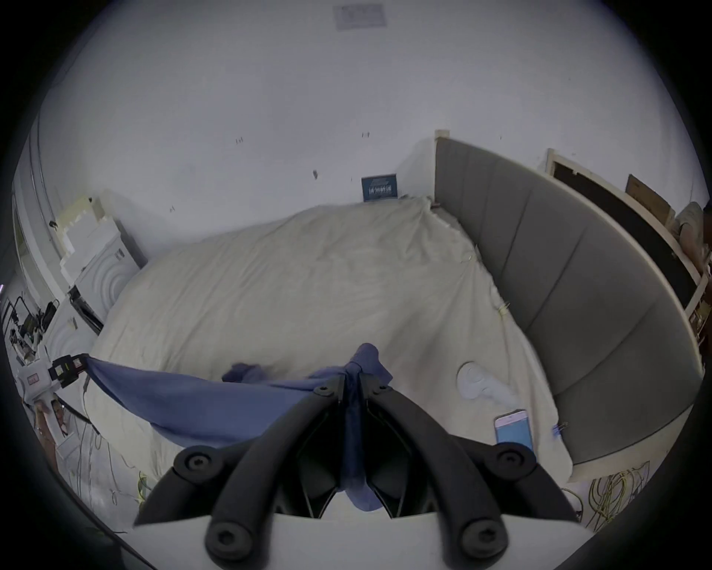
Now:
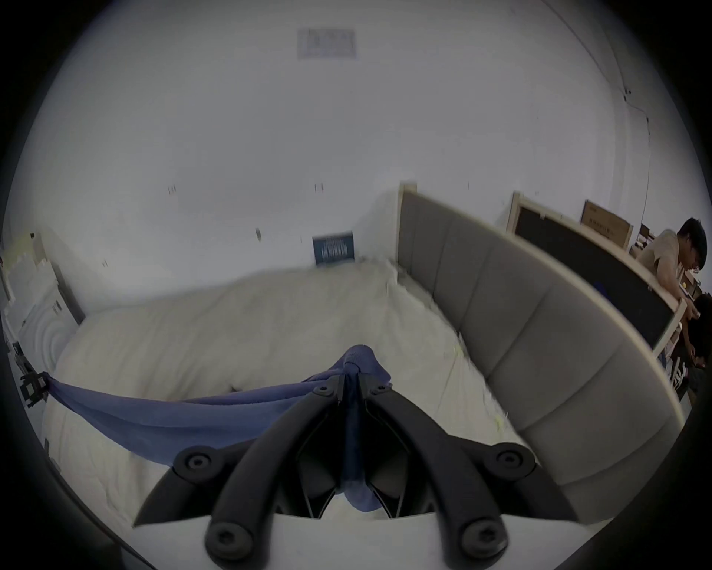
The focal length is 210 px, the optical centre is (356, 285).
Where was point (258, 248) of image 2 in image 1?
[313, 187]
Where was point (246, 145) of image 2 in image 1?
[301, 104]
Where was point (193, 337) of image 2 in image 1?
[259, 250]
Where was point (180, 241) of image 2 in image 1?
[246, 183]
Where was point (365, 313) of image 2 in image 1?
[401, 227]
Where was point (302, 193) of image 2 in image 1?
[350, 141]
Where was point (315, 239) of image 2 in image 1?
[363, 179]
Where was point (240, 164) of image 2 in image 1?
[297, 119]
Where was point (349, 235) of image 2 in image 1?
[393, 176]
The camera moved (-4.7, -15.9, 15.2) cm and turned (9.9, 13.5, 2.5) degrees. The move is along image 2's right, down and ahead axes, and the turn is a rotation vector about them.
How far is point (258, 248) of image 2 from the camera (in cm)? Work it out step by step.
In image 1: (313, 187)
Lens distortion: too large to triangulate
Depth: about 82.7 cm
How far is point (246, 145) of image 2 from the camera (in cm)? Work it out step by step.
In image 1: (301, 104)
Lens distortion: too large to triangulate
Depth: about 59.6 cm
